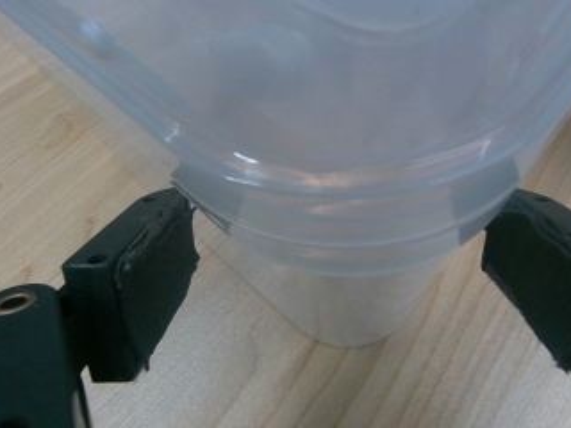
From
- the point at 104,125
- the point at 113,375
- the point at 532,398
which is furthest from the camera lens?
the point at 104,125

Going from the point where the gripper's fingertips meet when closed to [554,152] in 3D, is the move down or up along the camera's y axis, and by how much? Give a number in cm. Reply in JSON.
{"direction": "up", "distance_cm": 3.5}

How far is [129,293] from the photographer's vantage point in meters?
0.073

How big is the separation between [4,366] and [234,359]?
0.322ft

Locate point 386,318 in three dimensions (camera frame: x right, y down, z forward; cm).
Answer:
(3.7, 3.8, 14.0)

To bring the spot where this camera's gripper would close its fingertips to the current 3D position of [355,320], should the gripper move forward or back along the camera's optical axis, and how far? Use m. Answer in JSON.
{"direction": "forward", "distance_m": 0.027}

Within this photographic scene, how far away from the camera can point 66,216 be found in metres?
0.191

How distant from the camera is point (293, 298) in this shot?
0.480 feet

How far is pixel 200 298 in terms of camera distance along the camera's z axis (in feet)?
0.527

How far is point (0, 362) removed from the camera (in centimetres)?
5.7

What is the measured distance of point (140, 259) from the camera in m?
0.077

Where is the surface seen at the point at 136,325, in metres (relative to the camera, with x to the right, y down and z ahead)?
(-0.028, 0.021, 0.075)

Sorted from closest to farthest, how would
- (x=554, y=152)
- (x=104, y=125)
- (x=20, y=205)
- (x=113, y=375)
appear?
(x=113, y=375), (x=554, y=152), (x=20, y=205), (x=104, y=125)

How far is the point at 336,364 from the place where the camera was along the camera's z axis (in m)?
0.140

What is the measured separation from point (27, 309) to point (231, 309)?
94 mm

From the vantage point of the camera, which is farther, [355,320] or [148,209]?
[355,320]

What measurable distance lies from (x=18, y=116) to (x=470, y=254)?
25.4cm

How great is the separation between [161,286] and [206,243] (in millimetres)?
86

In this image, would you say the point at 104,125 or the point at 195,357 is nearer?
the point at 195,357

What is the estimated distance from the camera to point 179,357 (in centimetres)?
15.0

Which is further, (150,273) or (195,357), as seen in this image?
(195,357)

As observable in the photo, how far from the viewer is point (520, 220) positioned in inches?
3.24

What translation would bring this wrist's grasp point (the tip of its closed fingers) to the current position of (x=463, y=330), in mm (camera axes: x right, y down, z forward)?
(48, 37, 27)

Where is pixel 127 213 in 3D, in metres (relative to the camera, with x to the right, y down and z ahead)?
(-0.037, 0.000, 0.094)

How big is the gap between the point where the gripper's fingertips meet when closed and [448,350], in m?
0.064

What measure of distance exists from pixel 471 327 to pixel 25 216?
20.7 cm
